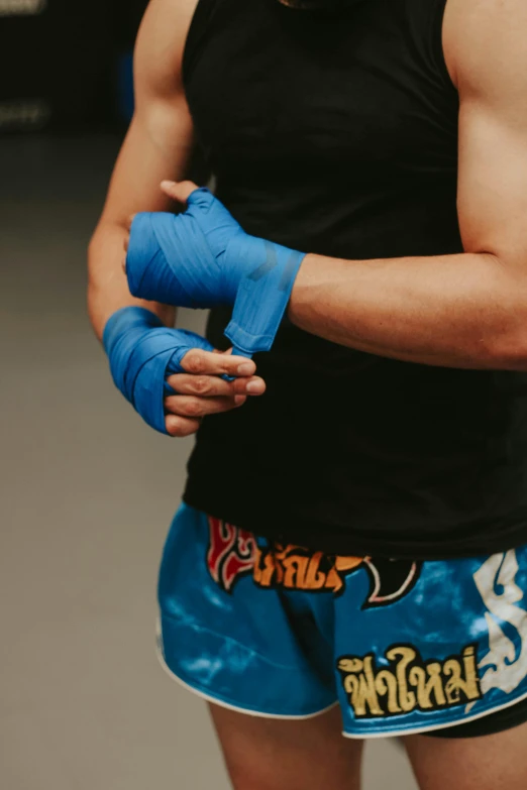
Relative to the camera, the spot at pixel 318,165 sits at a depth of 1.46 meters.
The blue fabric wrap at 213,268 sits 1.46 meters from the camera.
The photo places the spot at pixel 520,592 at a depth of 1.53 meters.
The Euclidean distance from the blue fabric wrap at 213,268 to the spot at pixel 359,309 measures 0.15 meters.
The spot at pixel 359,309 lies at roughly 1.42 meters from the camera.
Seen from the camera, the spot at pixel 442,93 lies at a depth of 1.39 meters.
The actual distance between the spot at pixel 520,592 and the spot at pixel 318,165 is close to 0.46 meters.
